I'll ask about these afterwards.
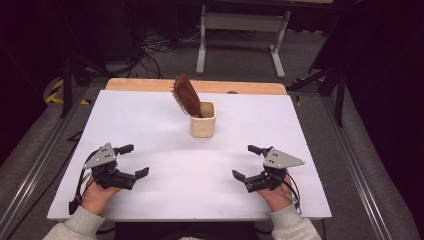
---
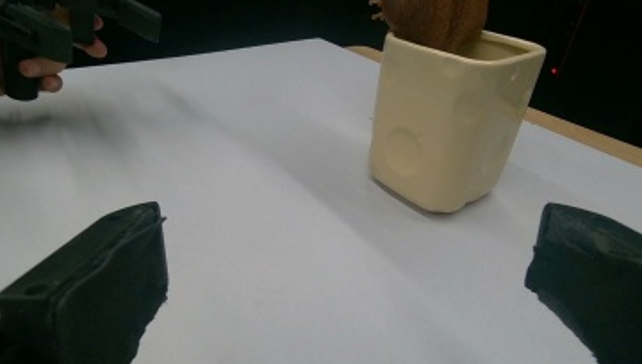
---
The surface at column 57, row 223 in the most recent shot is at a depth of 0.248 meters.
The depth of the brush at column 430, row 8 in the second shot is 0.244 meters.
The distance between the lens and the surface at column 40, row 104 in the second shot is 0.397 meters.
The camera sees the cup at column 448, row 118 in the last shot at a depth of 0.231 meters.
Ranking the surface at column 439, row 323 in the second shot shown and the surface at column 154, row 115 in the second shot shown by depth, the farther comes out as the surface at column 154, row 115 in the second shot shown.
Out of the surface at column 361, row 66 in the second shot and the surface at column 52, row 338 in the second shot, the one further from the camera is the surface at column 361, row 66 in the second shot.
